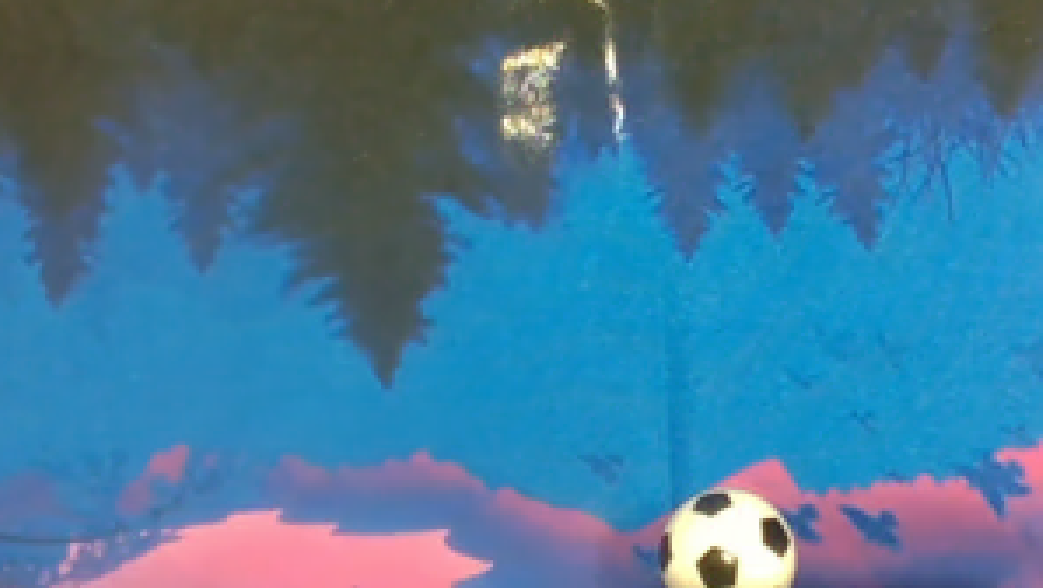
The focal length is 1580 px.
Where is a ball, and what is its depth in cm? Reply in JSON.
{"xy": [726, 533], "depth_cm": 39.6}
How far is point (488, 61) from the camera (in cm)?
42.4
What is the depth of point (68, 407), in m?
0.43
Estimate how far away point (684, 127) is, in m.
0.42
